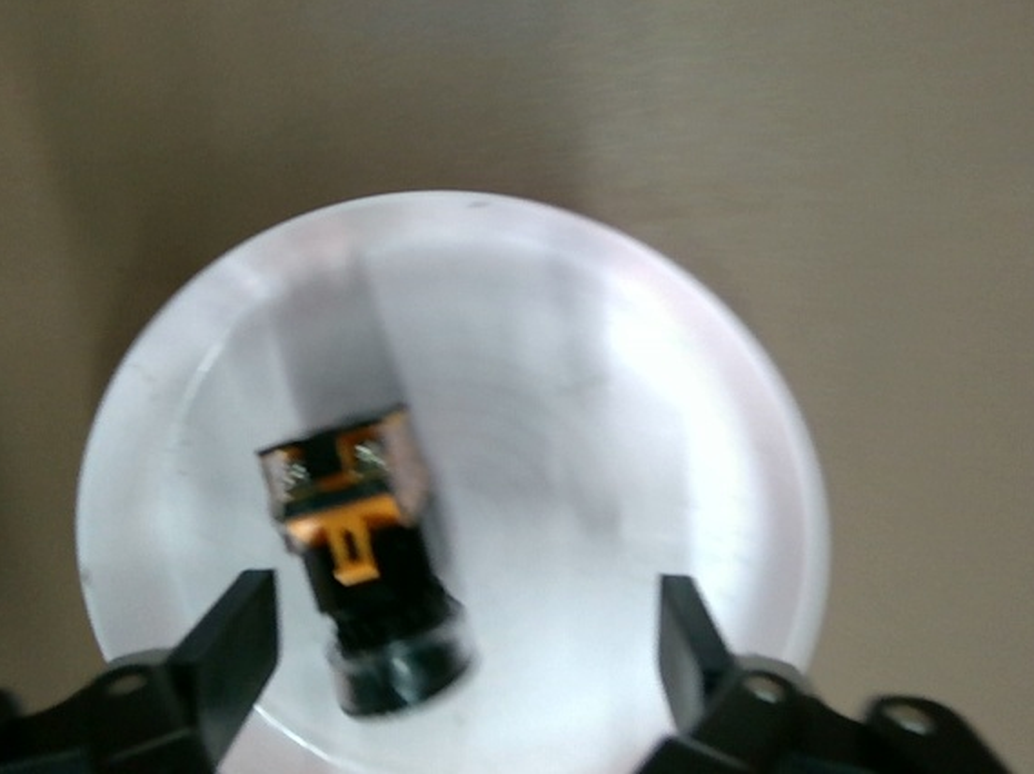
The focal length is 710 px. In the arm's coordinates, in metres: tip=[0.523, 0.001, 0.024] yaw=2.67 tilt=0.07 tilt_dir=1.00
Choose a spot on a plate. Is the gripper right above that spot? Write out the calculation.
Plate: at (615, 438)
Where the gripper would land: (481, 537)
Gap right in the image ≈ 0.037 m
Gap up in the image ≈ 0.029 m
Image right, in the arm's axes = (cos(yaw), sin(yaw)) = (cos(2.67), sin(2.67)) = (-0.891, 0.454)
Image up, in the arm's axes = (-sin(yaw), cos(yaw)) = (-0.454, -0.891)
Move = gap right * image right + gap up * image up = 0.037 * (-0.891, 0.454) + 0.029 * (-0.454, -0.891) = (-0.046, -0.009) m
Target = tip + move = (0.523, 0.001) + (-0.046, -0.009) = (0.477, -0.008) m
Length of the move = sqrt((-0.046)^2 + (-0.009)^2) = 0.047 m
Lined up (within 0.02 m)? 0.047 >= 0.02, so no
